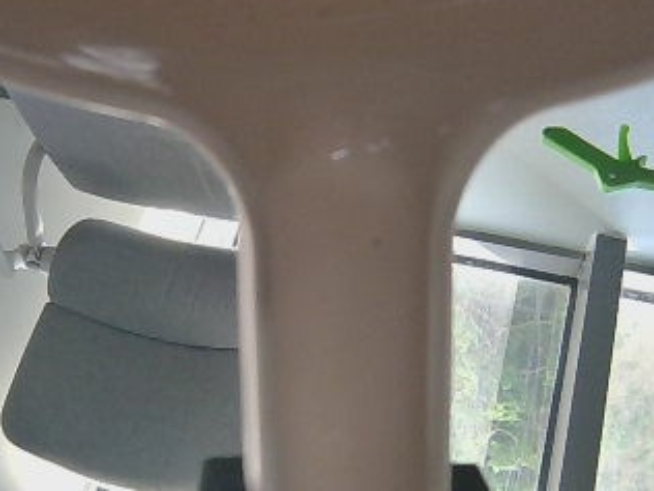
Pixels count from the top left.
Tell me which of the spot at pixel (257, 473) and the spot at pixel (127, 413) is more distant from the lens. The spot at pixel (127, 413)
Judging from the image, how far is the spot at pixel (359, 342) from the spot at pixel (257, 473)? About 2.5 cm
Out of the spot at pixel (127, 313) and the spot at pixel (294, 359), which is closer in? The spot at pixel (294, 359)
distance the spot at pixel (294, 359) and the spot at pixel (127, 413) About 144.8 cm
